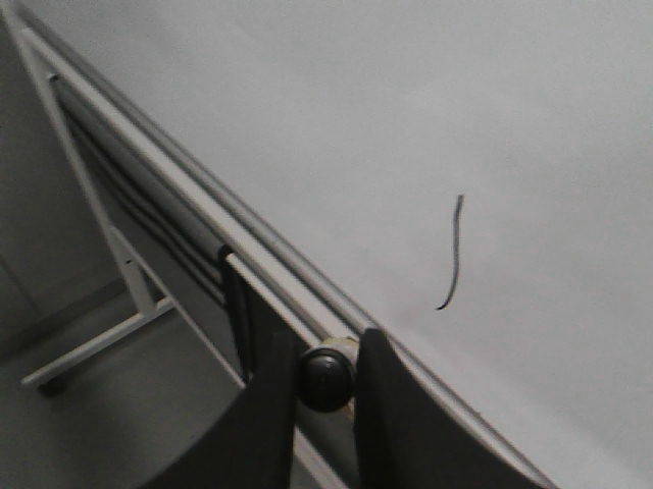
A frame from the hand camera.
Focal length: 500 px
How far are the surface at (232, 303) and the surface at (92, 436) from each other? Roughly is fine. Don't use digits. seventy-eight centimetres
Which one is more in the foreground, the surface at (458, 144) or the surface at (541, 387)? the surface at (458, 144)
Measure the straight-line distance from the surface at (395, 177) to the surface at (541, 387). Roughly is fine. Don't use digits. twelve centimetres
